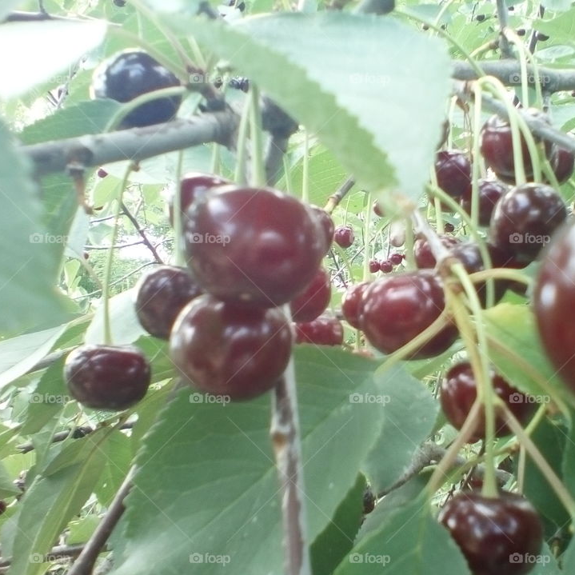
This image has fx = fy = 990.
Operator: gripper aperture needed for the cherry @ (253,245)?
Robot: 21 mm
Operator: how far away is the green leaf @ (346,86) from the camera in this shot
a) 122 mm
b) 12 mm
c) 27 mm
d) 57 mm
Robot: a
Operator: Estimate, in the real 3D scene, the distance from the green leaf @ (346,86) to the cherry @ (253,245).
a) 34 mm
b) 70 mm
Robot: a
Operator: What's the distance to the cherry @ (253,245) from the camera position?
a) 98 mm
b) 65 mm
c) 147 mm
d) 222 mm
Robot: c
